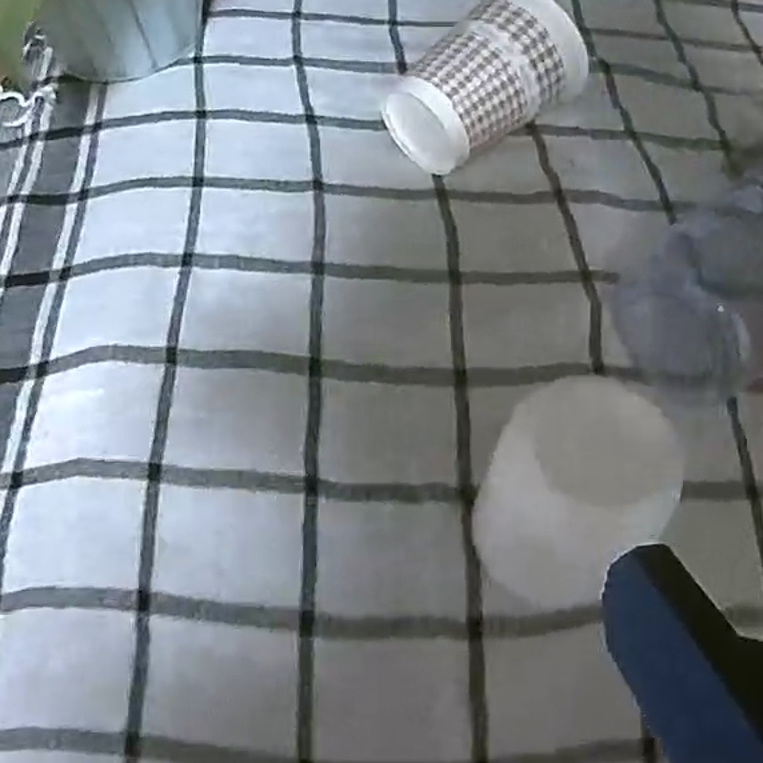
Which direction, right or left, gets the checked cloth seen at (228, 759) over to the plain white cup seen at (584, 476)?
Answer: right
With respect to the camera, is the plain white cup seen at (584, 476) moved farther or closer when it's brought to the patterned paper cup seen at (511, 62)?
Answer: farther
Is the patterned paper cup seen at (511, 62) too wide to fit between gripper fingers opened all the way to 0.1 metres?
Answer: Nope.
